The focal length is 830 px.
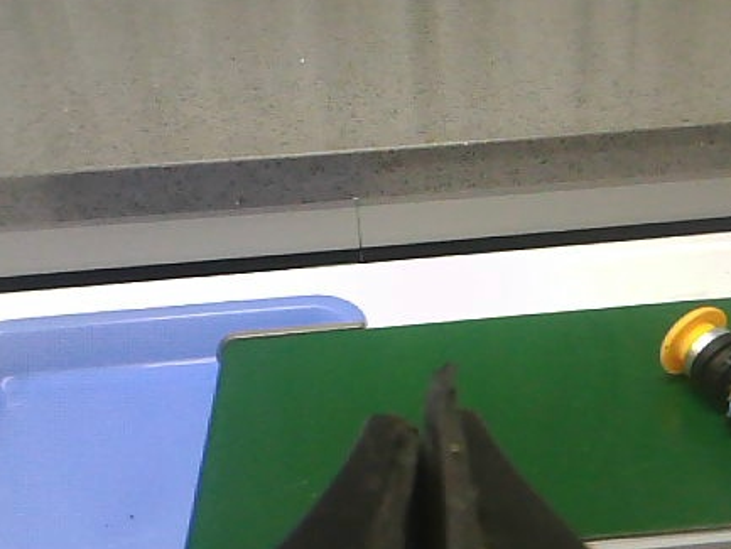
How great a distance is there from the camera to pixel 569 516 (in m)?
0.336

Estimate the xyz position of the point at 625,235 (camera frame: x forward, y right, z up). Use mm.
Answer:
(628, 201, 30)

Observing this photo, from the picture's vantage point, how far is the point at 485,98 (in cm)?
63.9

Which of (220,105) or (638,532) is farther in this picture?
(220,105)

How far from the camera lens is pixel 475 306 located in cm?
57.4

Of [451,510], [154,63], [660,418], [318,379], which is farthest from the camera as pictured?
[154,63]

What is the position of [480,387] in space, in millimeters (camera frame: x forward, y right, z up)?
(405, 57, -56)

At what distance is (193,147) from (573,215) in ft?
0.931

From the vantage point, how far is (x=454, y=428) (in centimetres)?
10.7

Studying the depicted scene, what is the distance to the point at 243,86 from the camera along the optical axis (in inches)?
27.48

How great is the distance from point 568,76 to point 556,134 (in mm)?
111

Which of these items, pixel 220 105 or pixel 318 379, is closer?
pixel 318 379

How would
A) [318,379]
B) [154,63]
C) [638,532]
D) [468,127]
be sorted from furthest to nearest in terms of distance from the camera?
1. [154,63]
2. [468,127]
3. [318,379]
4. [638,532]

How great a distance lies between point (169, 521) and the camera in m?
0.437

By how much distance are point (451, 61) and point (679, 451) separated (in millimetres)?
450

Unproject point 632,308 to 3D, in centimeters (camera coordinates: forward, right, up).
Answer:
(44.4, 14.5, -1.8)

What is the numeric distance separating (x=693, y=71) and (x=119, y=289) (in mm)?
475

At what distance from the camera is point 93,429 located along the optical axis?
500 millimetres

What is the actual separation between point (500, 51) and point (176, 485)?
1.536 feet

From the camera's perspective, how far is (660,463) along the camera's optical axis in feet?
1.157

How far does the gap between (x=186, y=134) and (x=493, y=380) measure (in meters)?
0.332

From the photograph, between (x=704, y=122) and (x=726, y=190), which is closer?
(x=704, y=122)

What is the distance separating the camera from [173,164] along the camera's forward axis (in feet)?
1.910
